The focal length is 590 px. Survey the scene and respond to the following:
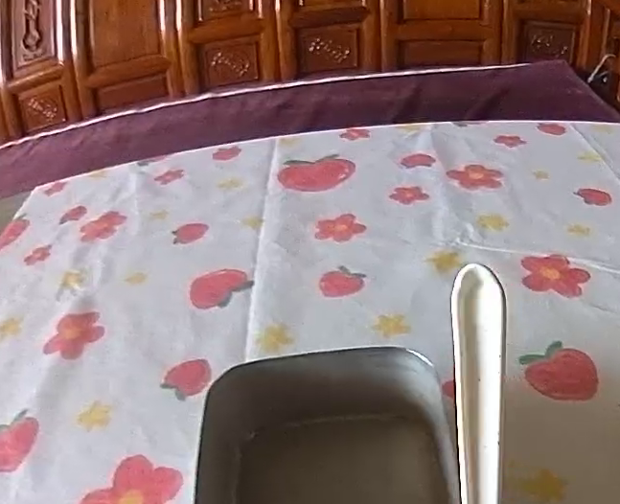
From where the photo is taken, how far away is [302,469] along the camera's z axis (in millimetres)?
313

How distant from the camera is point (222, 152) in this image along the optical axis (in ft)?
2.304

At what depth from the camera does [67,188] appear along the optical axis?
712mm

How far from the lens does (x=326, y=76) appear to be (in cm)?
129.2

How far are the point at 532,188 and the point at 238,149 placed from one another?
0.342m

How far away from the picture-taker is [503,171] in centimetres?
58.0

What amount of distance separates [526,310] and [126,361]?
0.968 feet

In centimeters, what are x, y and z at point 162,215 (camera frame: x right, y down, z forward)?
(-15.2, -4.3, 59.5)

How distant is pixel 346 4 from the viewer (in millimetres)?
1235

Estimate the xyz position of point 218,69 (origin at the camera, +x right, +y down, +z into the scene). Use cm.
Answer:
(-22.8, -42.1, 130.9)

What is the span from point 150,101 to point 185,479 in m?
1.166

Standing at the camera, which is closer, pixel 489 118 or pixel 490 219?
pixel 490 219

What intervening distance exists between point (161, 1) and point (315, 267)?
1.050m

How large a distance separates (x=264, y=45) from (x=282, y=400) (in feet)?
3.620

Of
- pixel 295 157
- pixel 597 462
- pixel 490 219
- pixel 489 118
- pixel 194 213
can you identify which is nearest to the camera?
pixel 597 462

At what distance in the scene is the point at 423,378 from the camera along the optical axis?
11.87 inches

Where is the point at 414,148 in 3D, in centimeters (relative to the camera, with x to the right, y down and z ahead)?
(10.9, -11.5, 64.0)

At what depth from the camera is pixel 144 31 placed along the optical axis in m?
1.278

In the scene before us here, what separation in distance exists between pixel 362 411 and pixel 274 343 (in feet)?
0.321

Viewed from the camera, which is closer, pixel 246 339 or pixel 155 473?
pixel 155 473

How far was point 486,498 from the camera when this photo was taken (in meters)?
0.110

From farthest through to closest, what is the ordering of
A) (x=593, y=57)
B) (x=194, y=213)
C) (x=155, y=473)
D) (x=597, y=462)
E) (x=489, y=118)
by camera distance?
(x=593, y=57) > (x=489, y=118) > (x=194, y=213) > (x=155, y=473) > (x=597, y=462)

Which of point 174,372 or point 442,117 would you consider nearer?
point 174,372
